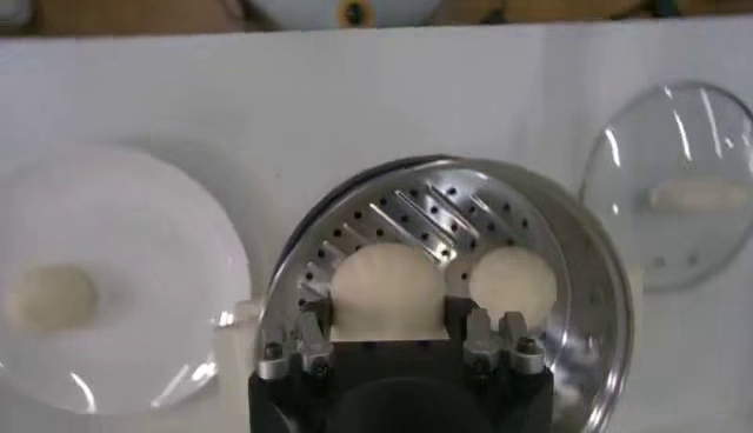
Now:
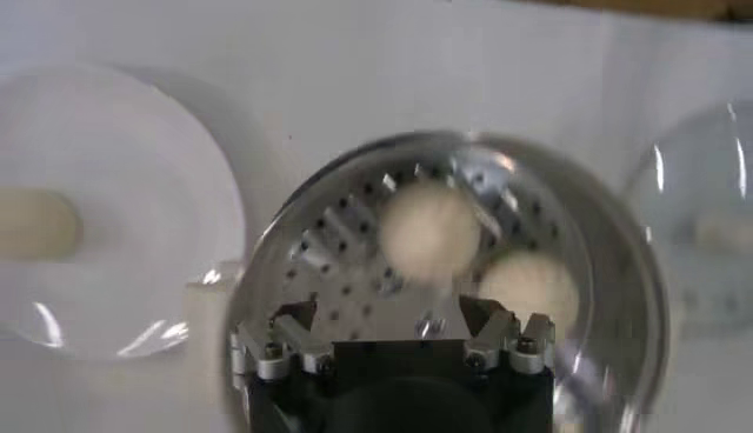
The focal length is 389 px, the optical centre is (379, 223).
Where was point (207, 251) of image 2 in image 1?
[217, 296]
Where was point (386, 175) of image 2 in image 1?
[371, 203]
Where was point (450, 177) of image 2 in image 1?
[427, 195]
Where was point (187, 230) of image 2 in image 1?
[196, 278]
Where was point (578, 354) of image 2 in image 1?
[565, 329]
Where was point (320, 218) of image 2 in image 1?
[320, 249]
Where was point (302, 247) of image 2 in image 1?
[308, 277]
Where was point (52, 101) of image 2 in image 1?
[53, 182]
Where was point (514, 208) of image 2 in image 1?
[487, 210]
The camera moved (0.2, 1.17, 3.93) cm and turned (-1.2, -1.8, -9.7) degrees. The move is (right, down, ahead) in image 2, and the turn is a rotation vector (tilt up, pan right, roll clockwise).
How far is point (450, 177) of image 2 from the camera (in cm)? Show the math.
Same point in image 1: (427, 195)
Lens distortion: small
With the camera's turn undone = (427, 195) rotated by (1.2, 1.8, 9.7) degrees = (444, 196)
Disparity in y = 196 - 177 = 19 px
Pixels from centre = 196 - 223 = -27 px
Depth = (focal length * move down - pixels from centre * move ahead) / disparity = (389 * 1.17 - (-27) * 3.93) / 19 = (455.13 - (-106.11)) / 19 = 561.24 / 19 = 29.5 cm
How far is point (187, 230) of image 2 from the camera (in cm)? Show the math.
Same point in image 1: (196, 278)
Lens distortion: small
With the camera's turn undone = (196, 278) rotated by (1.2, 1.8, 9.7) degrees = (205, 239)
Disparity in x = 205 - 187 = 18 px
Pixels from centre = 205 - 379 = -174 px
Depth = (focal length * move right - pixels from centre * move ahead) / disparity = (389 * 0.2 - (-174) * 3.93) / 18 = (77.8 - (-683.82)) / 18 = 761.62 / 18 = 42.3 cm
